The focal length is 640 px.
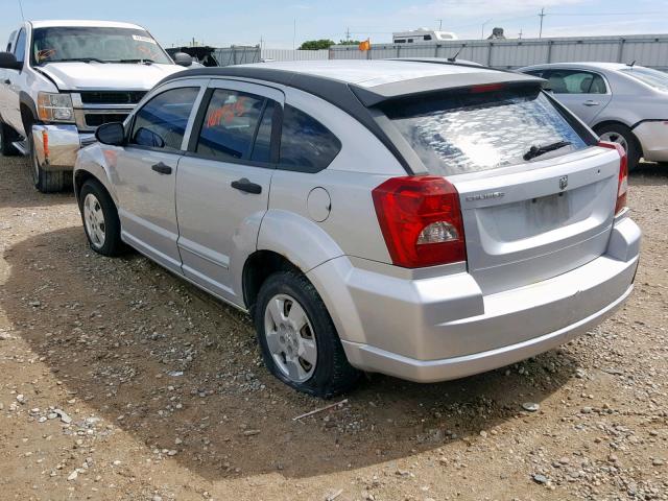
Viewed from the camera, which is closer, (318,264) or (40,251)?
(318,264)

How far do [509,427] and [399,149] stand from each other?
1.48m

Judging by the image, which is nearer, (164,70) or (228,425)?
(228,425)

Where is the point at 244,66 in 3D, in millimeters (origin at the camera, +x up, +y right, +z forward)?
(1131, -548, 3949)

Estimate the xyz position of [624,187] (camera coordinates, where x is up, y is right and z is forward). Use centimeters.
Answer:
(35, 161, 356)

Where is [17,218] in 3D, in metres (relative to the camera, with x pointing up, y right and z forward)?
(0.35, -3.50, 7.11)

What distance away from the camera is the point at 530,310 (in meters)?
2.90

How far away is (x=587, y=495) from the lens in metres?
2.71

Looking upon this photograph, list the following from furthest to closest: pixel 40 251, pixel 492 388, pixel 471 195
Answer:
pixel 40 251 > pixel 492 388 > pixel 471 195

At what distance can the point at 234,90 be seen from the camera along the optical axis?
3.81 metres

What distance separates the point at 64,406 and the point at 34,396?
230 millimetres

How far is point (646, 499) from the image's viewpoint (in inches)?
105

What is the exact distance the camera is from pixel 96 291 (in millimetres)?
4969

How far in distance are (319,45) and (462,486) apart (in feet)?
214

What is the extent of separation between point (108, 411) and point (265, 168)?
152cm

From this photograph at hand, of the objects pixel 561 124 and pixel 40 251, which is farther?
pixel 40 251

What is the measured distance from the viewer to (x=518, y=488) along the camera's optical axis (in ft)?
9.04

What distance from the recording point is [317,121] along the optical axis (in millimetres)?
3188

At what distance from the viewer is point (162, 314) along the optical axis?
4.56 metres

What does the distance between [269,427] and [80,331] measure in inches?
69.9

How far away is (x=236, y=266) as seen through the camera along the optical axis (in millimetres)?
3674

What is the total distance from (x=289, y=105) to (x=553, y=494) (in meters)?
2.23

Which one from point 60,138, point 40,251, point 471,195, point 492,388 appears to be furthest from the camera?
point 60,138
